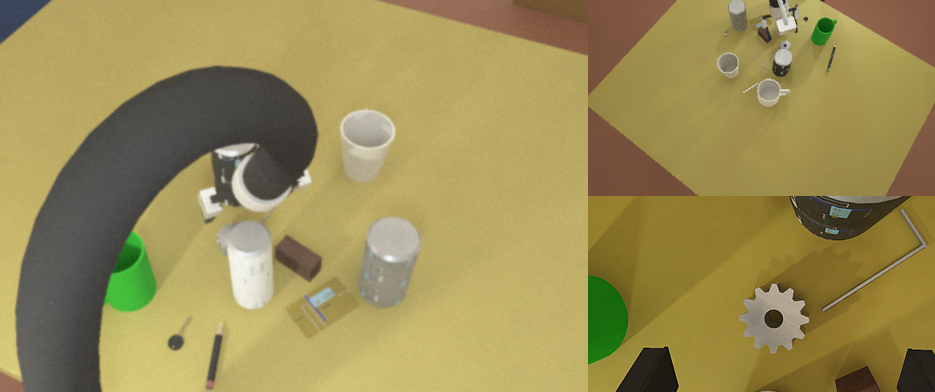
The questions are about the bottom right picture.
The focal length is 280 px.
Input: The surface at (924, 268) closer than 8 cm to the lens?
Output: no
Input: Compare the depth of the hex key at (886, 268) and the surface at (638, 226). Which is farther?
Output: the surface at (638, 226)
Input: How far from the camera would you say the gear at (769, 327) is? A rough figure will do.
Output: approximately 19 cm
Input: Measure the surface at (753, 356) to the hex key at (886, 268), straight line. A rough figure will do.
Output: approximately 12 cm
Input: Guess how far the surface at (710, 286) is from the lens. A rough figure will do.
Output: approximately 22 cm
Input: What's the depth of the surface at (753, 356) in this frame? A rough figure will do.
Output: approximately 22 cm
